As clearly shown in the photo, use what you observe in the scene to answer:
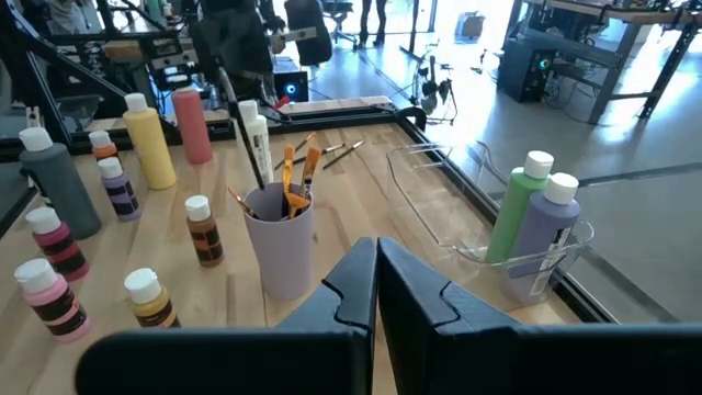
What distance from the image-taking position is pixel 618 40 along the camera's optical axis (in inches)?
112.28

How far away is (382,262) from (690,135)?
3.760 m

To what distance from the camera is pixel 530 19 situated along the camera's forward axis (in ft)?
11.209

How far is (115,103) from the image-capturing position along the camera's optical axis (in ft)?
2.298

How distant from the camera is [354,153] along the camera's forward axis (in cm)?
74.8

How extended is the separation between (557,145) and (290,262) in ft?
8.933

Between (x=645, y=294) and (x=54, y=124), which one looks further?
(x=645, y=294)

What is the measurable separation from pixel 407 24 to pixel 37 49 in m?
4.844

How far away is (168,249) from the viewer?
50.3cm

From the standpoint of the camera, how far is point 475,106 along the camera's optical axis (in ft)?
10.317

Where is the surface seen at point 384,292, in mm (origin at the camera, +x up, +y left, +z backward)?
(-25, -9, -92)

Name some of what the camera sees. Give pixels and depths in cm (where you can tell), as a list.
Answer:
- pale cup [279, 247]: 38.7 cm
- thin dark paintbrush [244, 131]

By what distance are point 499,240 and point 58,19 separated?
197.2cm

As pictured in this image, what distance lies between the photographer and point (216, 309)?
42.3cm

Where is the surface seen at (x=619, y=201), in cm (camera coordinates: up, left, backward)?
(-2.7, -156.3, -202.6)

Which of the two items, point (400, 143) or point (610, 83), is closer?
point (400, 143)

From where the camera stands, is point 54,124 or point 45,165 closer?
point 45,165

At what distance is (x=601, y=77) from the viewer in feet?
9.638
